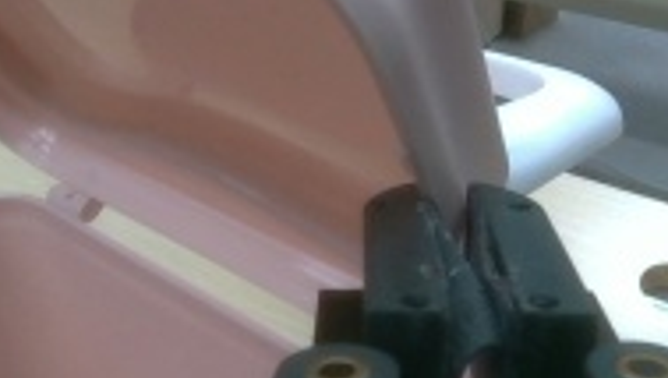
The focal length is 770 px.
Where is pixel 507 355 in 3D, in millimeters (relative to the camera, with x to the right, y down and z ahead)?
(17, 17, 76)

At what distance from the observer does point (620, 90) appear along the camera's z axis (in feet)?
6.491

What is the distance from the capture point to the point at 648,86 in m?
2.004

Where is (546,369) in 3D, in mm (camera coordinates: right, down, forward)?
(21, 18, 75)

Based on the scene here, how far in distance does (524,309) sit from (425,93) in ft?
0.106

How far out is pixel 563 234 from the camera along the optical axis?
46.8 centimetres

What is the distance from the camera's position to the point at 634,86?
2.004 meters

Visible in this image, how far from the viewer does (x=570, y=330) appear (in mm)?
74

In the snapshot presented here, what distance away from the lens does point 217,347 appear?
0.819 feet

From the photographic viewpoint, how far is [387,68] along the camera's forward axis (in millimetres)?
92

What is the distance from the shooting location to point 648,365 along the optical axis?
7.0cm

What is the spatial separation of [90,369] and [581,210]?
319mm

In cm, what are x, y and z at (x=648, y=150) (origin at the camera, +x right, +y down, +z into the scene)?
(72.8, -9.0, 173.9)

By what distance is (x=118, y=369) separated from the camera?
11.88 inches
